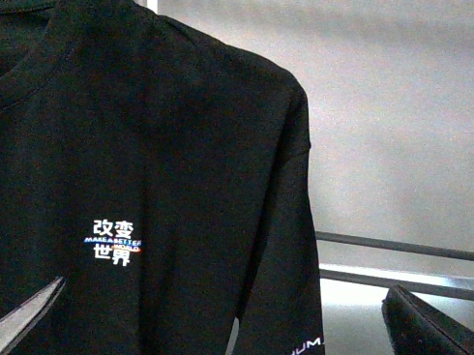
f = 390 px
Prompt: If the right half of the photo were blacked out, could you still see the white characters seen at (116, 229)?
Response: yes

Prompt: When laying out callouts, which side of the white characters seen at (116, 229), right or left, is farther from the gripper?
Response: left

